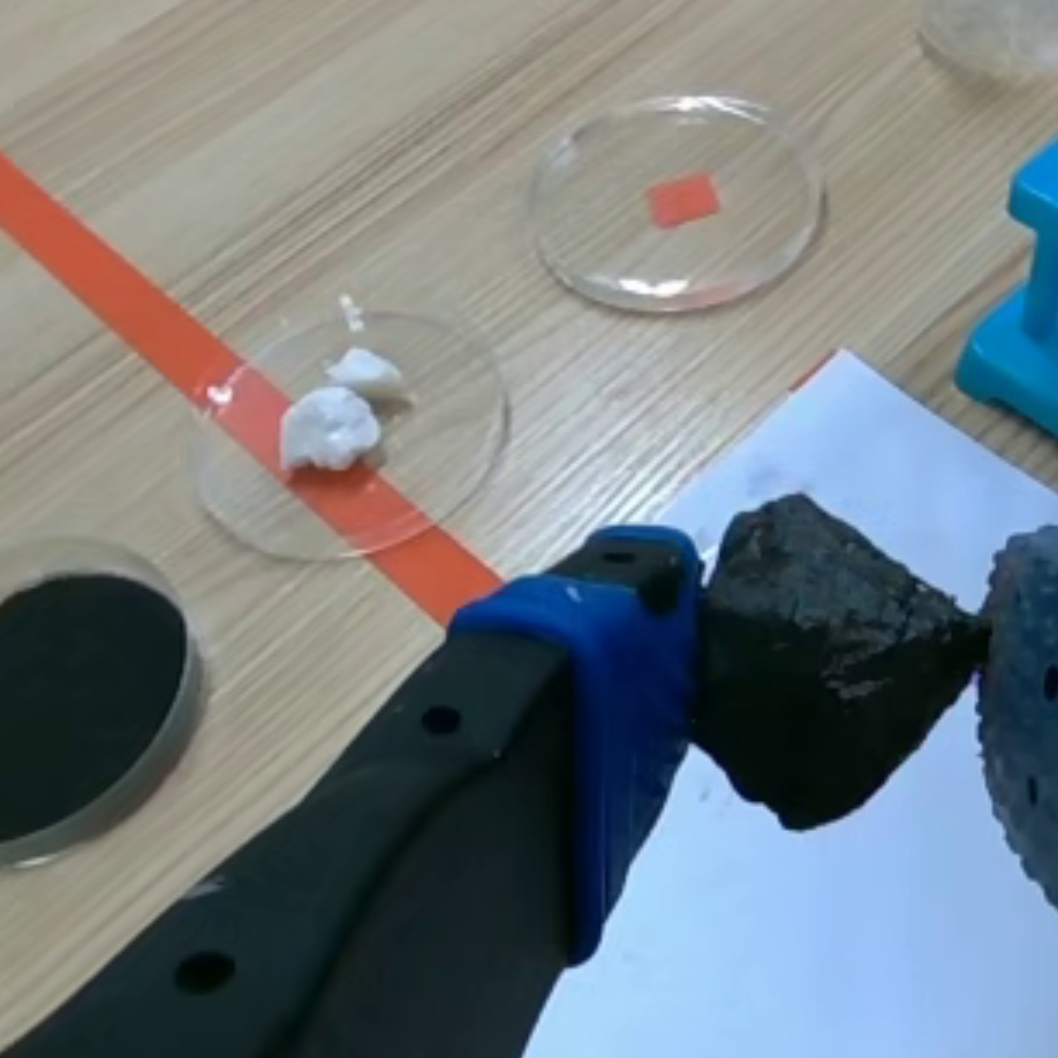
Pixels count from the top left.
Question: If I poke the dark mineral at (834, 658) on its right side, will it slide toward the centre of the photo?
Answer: yes

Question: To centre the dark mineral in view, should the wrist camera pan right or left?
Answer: right

